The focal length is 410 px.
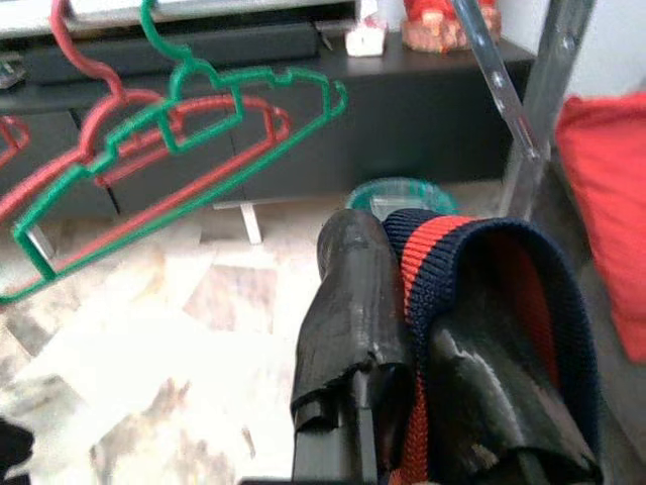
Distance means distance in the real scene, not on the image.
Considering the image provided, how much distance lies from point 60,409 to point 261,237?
0.702m

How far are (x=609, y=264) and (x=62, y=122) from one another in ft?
3.769

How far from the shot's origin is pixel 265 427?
86.5 cm

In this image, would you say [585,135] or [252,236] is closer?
[585,135]

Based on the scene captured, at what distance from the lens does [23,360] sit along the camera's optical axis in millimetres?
1047

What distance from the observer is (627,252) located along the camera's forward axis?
1.717ft

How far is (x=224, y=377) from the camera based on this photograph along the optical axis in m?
0.966

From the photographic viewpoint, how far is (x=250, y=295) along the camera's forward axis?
1161 millimetres

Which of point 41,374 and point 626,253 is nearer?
point 626,253

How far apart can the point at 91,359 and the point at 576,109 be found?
1164 mm

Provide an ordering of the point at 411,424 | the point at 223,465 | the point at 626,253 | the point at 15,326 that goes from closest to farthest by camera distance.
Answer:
1. the point at 411,424
2. the point at 626,253
3. the point at 223,465
4. the point at 15,326

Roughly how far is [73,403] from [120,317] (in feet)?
0.819

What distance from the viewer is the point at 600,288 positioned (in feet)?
1.992

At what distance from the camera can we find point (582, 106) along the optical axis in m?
0.569

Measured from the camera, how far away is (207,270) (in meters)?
1.255

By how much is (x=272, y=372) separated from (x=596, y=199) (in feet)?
2.436

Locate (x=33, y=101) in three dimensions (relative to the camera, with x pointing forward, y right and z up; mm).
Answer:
(993, -707, 318)

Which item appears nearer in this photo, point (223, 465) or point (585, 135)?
point (585, 135)

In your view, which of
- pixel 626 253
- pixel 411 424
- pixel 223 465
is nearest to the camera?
pixel 411 424

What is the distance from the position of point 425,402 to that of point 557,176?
0.771 m

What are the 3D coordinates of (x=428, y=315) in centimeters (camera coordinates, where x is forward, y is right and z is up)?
(6.1, 1.6, -1.2)

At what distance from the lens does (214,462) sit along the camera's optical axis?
0.819 metres

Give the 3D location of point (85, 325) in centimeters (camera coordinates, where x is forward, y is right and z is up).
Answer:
(111.4, -65.5, -25.6)
